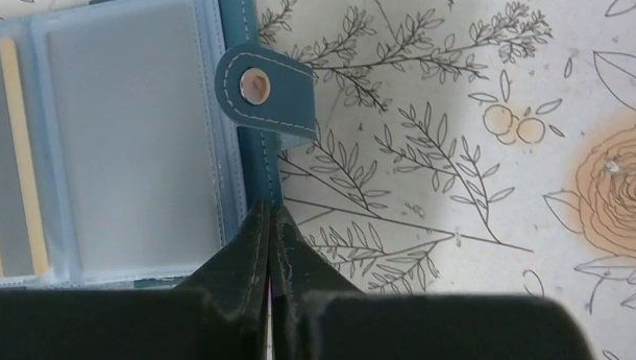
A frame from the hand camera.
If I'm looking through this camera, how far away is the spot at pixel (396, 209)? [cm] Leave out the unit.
15

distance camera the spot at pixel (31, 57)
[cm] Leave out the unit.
15

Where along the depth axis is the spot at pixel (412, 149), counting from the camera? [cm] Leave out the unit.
15

